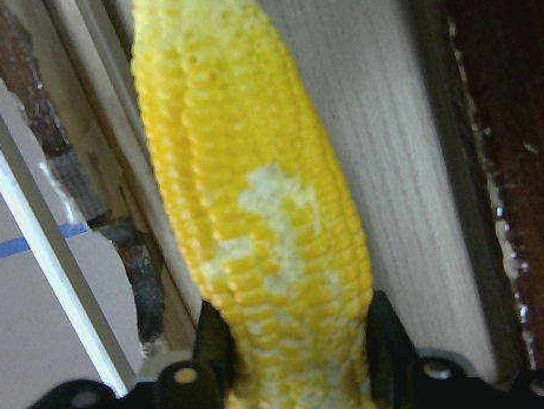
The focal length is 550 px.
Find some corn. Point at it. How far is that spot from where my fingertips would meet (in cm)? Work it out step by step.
Where the fingertips would meet: at (294, 324), depth ≈ 16.0 cm
Corn: at (260, 205), depth ≈ 13.5 cm
Forward = object depth − fingertip depth = 13.5 − 16.0 = -2.5 cm
Right of the fingertips ≈ -1.0 cm
Down from the fingertips ≈ -3.8 cm
Distance = √(forward² + right² + down²) = √((-2.5)² + (-1.0)² + (-3.8)²) = 4.7 cm
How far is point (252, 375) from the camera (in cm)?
13.3
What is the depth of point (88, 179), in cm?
15.4
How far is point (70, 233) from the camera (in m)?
0.361
